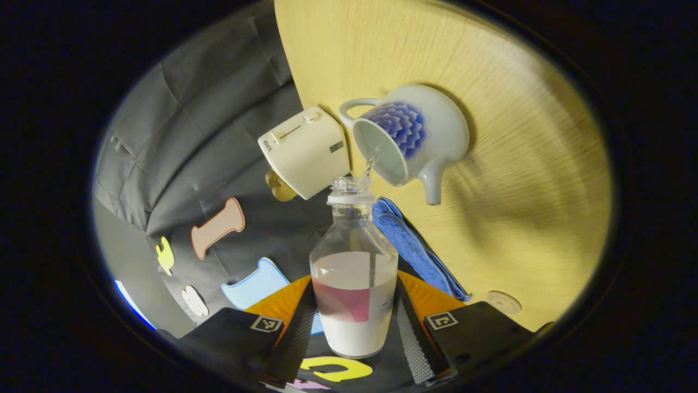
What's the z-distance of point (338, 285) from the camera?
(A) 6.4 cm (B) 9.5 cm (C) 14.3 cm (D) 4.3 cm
(B) 9.5 cm
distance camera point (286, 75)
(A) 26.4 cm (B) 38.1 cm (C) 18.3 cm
(B) 38.1 cm
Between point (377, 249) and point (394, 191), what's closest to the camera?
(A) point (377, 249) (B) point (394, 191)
(A) point (377, 249)
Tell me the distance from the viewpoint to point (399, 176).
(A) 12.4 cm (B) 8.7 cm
(A) 12.4 cm
